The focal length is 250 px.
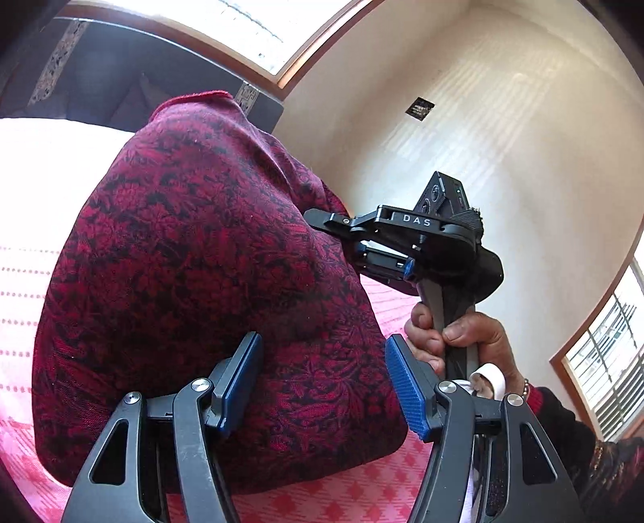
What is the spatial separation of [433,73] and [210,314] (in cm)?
197.1

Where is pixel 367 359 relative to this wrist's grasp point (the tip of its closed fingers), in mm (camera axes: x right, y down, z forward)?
(25, 14, -2)

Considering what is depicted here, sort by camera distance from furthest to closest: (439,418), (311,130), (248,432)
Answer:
1. (311,130)
2. (248,432)
3. (439,418)

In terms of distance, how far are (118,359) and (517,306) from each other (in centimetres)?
154.8

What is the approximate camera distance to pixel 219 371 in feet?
0.278

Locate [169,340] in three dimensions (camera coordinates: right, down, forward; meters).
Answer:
(-0.067, 0.030, 0.091)

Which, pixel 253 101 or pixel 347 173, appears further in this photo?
pixel 347 173

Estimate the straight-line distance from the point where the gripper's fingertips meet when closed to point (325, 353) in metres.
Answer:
0.011

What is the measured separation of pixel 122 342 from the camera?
0.074 meters

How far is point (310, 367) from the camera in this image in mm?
117

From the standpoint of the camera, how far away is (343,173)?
161.7 centimetres

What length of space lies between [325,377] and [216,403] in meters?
0.060

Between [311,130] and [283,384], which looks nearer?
[283,384]

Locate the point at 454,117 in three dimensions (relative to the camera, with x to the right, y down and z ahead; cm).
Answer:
(83.9, -97.1, 118.6)

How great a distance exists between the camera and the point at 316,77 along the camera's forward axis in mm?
1157

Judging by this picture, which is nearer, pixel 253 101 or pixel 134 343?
pixel 134 343

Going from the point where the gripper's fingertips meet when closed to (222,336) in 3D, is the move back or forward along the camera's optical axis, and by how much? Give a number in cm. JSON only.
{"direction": "back", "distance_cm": 2.3}

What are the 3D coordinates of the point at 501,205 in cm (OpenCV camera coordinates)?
(100.7, -36.6, 109.6)

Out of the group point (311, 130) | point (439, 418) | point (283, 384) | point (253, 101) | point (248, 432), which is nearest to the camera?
point (439, 418)

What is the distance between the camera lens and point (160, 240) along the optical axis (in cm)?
8.9

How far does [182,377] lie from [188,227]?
68 mm

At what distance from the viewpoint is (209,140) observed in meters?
0.125

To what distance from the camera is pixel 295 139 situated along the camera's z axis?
1403 millimetres

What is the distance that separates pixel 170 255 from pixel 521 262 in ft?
4.945

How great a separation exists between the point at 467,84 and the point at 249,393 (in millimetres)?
1912

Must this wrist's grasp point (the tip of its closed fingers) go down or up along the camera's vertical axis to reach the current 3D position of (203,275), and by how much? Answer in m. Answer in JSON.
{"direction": "up", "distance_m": 0.033}

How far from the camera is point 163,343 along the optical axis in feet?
0.290
